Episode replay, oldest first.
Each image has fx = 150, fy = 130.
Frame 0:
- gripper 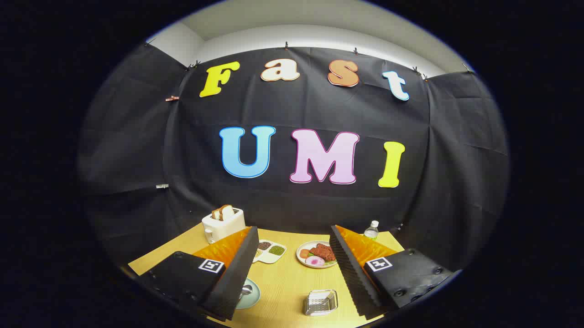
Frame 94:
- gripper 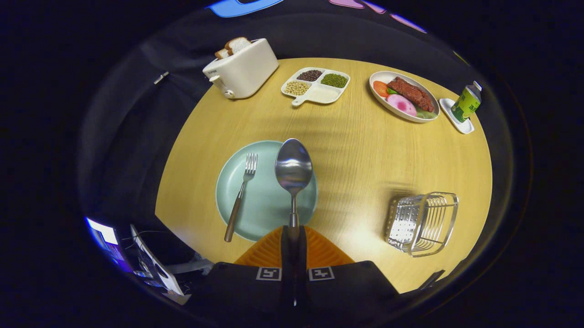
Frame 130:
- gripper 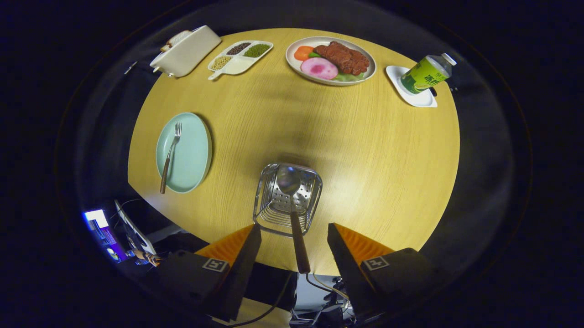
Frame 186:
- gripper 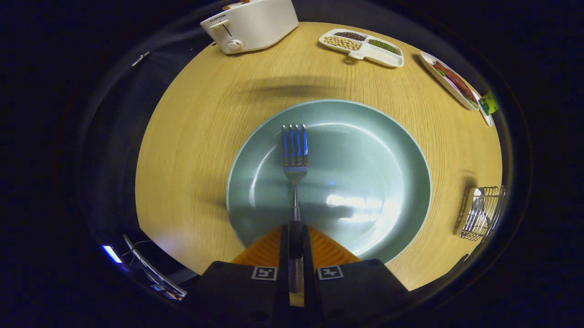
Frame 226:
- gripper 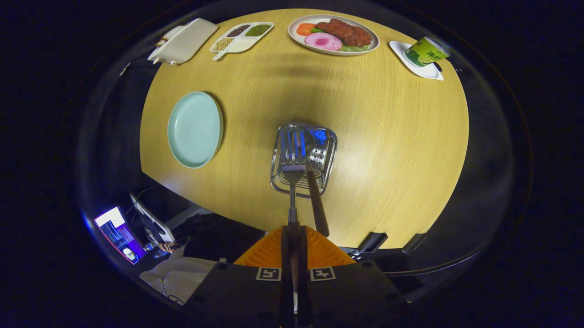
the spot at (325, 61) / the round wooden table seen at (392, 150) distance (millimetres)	244
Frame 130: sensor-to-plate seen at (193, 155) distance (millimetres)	285
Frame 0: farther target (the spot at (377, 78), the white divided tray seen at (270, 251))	spot at (377, 78)
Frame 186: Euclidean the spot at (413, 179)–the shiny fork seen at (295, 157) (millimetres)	133
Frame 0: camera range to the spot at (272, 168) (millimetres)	789
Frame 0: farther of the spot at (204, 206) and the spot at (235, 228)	spot at (204, 206)
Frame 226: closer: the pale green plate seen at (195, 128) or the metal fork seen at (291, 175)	metal fork
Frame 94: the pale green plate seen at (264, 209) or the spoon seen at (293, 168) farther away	pale green plate
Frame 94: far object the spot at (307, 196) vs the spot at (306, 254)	spot at (307, 196)
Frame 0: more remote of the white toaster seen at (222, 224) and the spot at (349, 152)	spot at (349, 152)
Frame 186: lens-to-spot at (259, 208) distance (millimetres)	154
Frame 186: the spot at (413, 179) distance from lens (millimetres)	127
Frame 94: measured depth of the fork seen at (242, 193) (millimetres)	274
